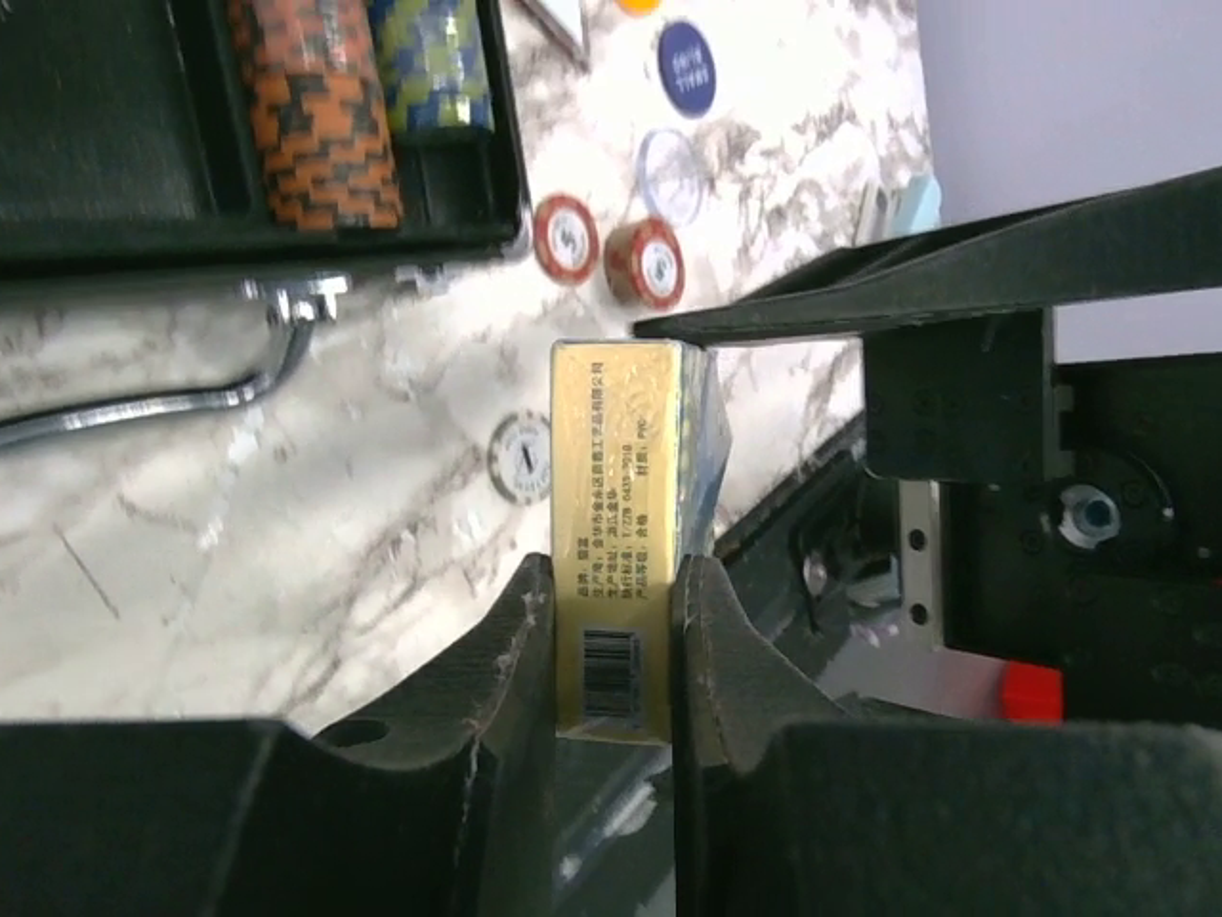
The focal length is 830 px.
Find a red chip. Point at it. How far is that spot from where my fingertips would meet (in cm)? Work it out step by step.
Where the fingertips would meet: at (625, 573), depth ≈ 14.9 cm
Red chip: at (566, 228), depth ≈ 37.1 cm
Ahead = object depth − fingertip depth = 37.1 − 14.9 = 22.2 cm
Right of the fingertips ≈ -3.8 cm
Down from the fingertips ≈ -12.6 cm
Distance = √(ahead² + right² + down²) = √(22.2² + (-3.8)² + (-12.6)²) = 25.8 cm
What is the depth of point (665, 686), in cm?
12.9
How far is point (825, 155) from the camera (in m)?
0.570
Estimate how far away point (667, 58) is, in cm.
42.4
